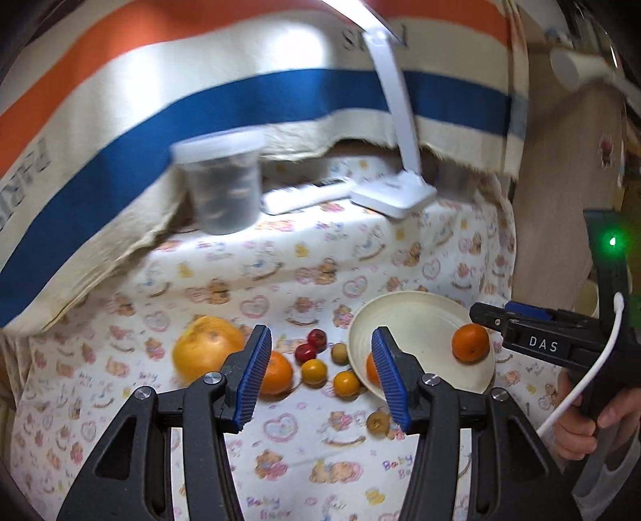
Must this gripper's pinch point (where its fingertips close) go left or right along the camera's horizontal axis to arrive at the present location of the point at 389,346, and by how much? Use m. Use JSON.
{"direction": "right", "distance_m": 0.030}

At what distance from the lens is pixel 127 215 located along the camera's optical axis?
0.179m

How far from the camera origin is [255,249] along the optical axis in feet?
0.842

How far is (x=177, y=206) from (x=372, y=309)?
0.284 metres

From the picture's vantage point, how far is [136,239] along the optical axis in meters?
0.197

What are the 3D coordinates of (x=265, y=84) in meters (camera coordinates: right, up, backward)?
(-0.059, 0.202, -0.212)

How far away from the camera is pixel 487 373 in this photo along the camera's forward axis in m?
0.223

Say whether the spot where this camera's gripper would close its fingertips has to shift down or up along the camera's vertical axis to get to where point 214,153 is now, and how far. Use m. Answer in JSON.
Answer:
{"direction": "up", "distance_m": 0.140}

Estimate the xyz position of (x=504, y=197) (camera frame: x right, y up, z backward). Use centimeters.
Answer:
(33.3, 12.4, -33.5)

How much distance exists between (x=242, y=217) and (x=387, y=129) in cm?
22.7

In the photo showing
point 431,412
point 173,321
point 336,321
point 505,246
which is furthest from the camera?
point 505,246

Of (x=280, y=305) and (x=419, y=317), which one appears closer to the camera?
(x=280, y=305)

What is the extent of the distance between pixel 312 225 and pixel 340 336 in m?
0.151

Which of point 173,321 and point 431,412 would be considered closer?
point 431,412

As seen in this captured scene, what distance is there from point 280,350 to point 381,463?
0.604ft

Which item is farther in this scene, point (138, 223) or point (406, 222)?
point (406, 222)

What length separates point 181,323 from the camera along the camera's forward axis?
270mm

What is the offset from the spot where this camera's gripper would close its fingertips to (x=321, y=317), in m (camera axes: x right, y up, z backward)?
(0.003, -0.032, -0.193)

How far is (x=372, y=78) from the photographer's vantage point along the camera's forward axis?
26.7 cm

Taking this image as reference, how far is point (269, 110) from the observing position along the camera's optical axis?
23.2 centimetres

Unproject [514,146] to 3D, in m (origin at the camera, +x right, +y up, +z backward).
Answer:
(0.254, 0.158, -0.214)

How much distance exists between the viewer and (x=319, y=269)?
29.5cm

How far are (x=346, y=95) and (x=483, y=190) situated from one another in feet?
1.015

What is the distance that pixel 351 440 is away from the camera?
0.199 metres

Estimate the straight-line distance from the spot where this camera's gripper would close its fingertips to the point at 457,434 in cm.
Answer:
9.2

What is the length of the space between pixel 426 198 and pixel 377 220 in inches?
3.49

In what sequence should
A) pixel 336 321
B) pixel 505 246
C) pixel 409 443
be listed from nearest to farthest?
pixel 409 443, pixel 336 321, pixel 505 246
